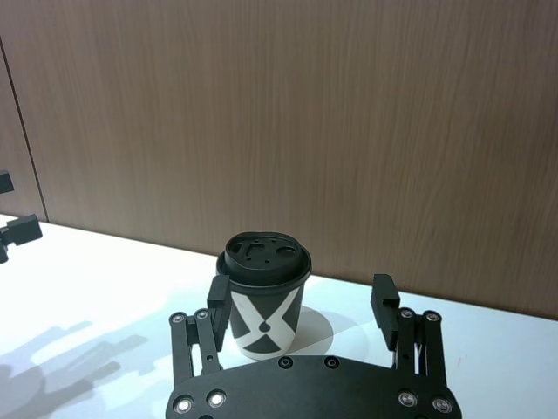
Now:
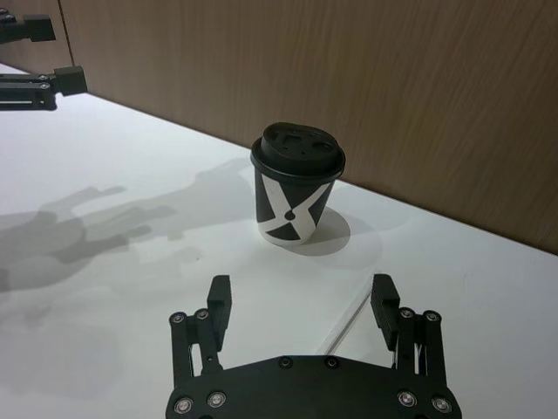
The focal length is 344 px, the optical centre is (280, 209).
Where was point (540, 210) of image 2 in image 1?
[513, 275]
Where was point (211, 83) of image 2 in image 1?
[176, 200]
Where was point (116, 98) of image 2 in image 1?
[85, 226]
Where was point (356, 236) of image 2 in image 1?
[339, 334]
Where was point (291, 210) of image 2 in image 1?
[265, 322]
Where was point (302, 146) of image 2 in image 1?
[266, 254]
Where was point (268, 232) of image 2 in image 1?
[245, 348]
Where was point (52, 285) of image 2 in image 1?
out of view
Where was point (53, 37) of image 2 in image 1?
[11, 189]
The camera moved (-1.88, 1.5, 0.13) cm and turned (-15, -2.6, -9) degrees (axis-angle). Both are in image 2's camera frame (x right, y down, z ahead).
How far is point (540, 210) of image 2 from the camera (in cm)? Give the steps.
Same point in image 1: (513, 275)
Lens distortion: small
With the camera's turn undone = (513, 275) rotated by (15, 2.6, 9) degrees = (523, 222)
Disparity in x = 523 − 540 = -17 px
Pixels from centre = 523 − 280 = 243 px
Depth = (focal length × move right − pixels from centre × move ahead) ÷ disparity = (344 × (-1.88) − 243 × 0.13) ÷ (-17) = (-646.72 − 31.59) ÷ (-17) = -678.31 ÷ (-17) = 39.9 cm
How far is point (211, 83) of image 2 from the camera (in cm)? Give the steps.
Same point in image 1: (176, 200)
Lens distortion: small
With the camera's turn undone = (176, 200) rotated by (15, 2.6, 9) degrees = (198, 92)
Disparity in x = 198 − 211 = -13 px
Pixels from centre = 198 − 280 = -82 px
Depth = (focal length × move right − pixels from centre × move ahead) ÷ disparity = (344 × (-1.88) − (-82) × 0.13) ÷ (-13) = (-646.72 − (-10.66)) ÷ (-13) = -636.06 ÷ (-13) = 48.9 cm
